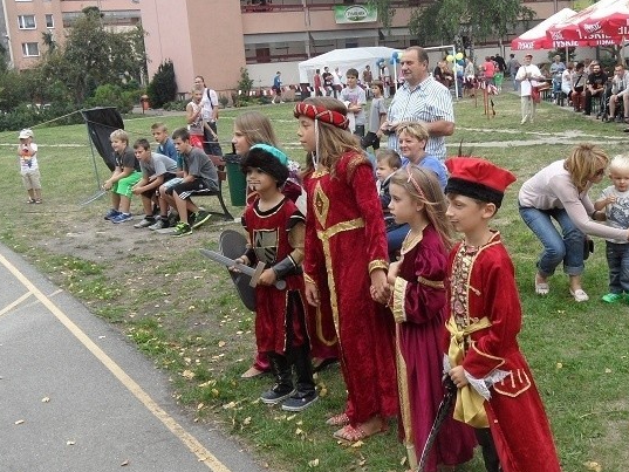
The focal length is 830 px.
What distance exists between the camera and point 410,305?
4.12 m

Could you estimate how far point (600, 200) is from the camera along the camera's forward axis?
6.40m

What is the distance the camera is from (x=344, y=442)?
482 centimetres

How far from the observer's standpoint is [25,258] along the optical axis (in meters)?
11.4

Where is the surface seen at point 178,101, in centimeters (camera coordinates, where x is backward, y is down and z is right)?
(-5192, -828, -833)

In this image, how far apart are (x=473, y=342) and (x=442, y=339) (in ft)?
2.21

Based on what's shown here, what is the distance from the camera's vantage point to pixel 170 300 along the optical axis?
854 cm

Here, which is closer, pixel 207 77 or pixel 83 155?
pixel 83 155

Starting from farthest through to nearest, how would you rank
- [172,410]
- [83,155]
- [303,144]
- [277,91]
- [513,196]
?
[277,91], [83,155], [513,196], [172,410], [303,144]

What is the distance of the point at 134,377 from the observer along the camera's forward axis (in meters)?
6.48

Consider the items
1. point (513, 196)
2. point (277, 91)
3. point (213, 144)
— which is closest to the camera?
point (513, 196)

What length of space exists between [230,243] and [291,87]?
47849 mm

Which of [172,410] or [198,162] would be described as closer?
[172,410]

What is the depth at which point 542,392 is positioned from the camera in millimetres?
5084

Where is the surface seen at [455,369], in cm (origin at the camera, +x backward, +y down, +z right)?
(-362, 59, 62)

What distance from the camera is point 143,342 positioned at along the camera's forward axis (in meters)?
7.26

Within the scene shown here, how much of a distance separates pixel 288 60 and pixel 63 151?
98.5 ft

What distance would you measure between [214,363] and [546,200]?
115 inches

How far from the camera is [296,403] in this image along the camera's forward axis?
17.8ft

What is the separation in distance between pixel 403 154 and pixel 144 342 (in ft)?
9.57

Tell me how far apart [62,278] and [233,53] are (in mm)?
44497

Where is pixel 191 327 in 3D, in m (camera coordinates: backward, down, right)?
(-7.57, 0.82, -1.10)

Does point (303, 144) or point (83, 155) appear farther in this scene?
point (83, 155)
